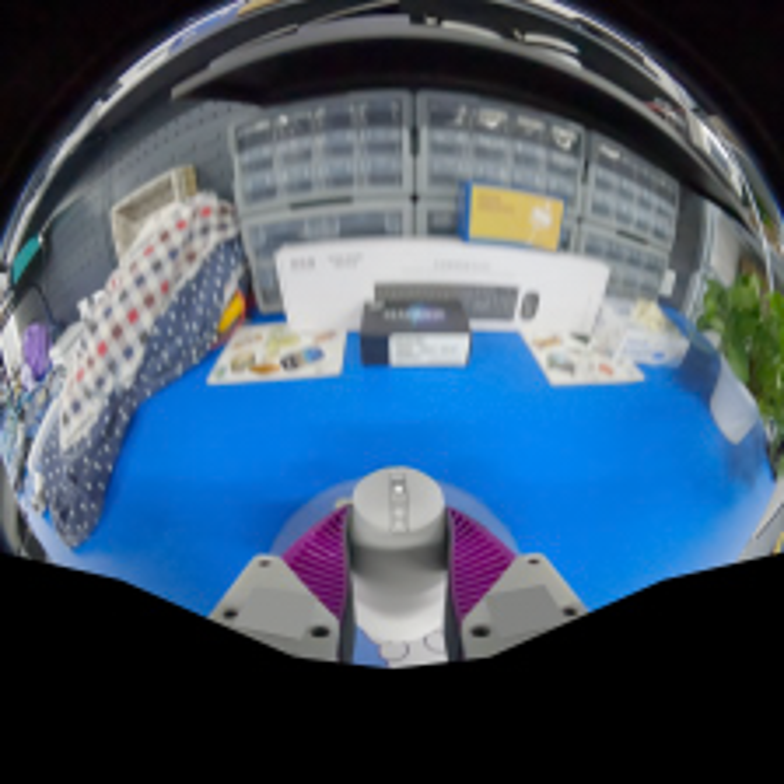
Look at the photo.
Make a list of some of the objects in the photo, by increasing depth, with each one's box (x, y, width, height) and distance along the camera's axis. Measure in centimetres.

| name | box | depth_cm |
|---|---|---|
| purple object | [448, 511, 66, 112] | 10.0 |
| purple object | [284, 508, 66, 112] | 10.1 |
| yellow box | [462, 186, 102, 66] | 34.6 |
| small black box | [360, 301, 112, 67] | 37.6 |
| sticker sheet | [522, 329, 122, 56] | 41.5 |
| sticker sheet | [206, 322, 140, 63] | 44.2 |

